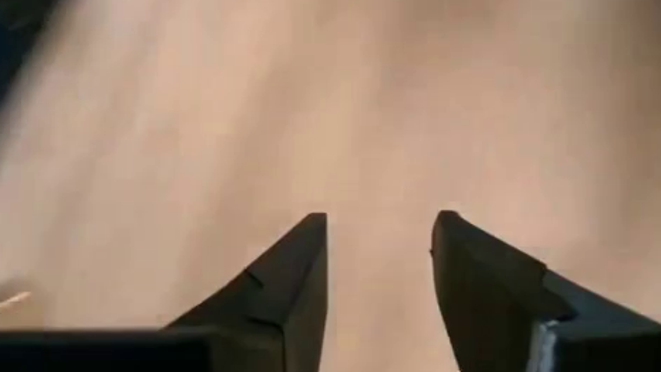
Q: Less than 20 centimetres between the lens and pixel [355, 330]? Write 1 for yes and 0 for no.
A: 0
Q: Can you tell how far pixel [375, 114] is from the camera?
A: 37.2 centimetres.
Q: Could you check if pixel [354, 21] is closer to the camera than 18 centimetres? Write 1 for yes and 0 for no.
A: 0
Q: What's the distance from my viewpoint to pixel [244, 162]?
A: 36.5 centimetres.
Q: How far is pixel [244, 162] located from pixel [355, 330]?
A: 15.4 centimetres.
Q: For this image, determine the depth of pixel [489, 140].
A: 36.6 centimetres.
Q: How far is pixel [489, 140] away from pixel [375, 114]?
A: 9.5 centimetres.
